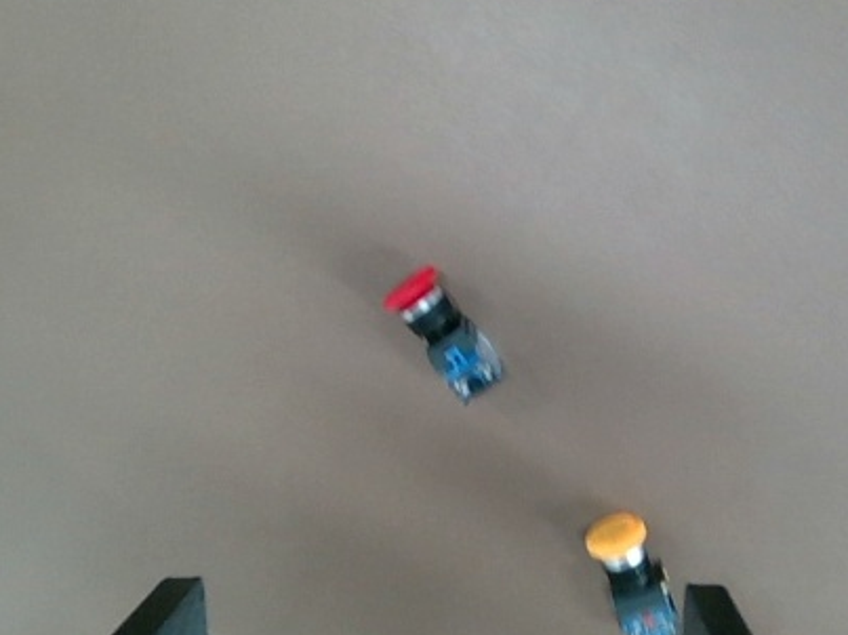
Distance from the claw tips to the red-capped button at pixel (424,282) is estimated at 12.6 in.
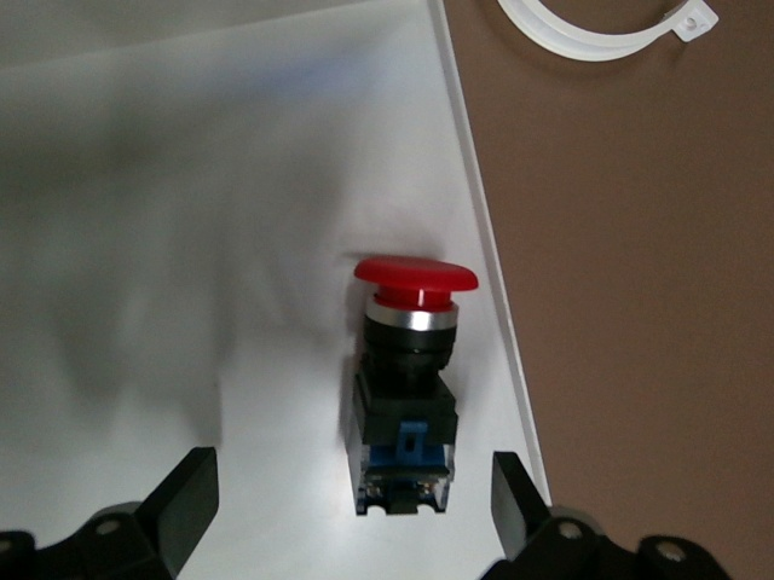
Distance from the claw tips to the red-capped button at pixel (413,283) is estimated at 2.7 in.
